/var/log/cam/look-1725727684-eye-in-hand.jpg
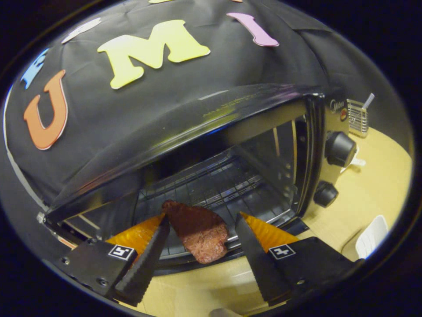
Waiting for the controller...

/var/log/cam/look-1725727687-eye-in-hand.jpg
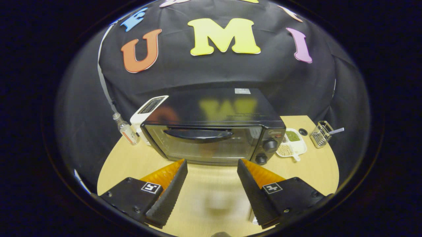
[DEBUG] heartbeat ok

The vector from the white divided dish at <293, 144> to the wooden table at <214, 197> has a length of 0.363m.
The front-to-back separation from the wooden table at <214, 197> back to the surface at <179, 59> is 0.219m.
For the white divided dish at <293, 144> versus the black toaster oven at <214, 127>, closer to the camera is the black toaster oven.
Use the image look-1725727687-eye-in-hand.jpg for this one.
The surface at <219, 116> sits 0.216m from the camera.
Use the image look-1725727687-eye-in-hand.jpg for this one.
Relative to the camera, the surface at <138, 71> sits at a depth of 0.442m.
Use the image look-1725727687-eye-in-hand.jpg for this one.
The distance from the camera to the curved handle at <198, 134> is 0.197m.
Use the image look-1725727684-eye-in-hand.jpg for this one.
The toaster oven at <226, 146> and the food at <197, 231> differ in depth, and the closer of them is the toaster oven.
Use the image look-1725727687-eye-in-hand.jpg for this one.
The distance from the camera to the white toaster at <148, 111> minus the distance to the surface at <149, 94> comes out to -0.194m.
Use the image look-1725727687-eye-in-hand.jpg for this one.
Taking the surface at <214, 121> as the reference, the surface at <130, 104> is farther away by 0.351m.
